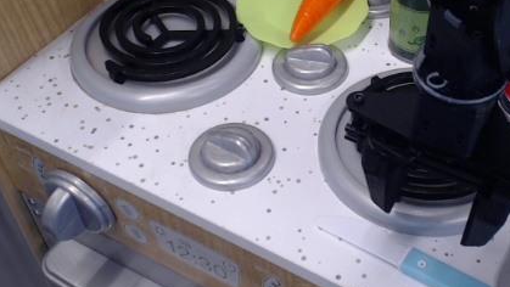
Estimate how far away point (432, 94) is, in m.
0.301
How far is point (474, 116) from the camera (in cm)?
31.1
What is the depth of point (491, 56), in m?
0.287
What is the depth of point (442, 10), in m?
0.283
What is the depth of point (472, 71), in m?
0.287
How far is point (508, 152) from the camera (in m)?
0.337
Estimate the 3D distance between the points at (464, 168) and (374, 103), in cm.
5.3
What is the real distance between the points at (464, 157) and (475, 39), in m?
0.076
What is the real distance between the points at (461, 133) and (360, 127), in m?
0.062
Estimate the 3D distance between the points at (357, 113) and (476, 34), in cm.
10.1
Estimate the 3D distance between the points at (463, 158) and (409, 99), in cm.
4.1
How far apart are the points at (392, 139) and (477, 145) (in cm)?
4.4
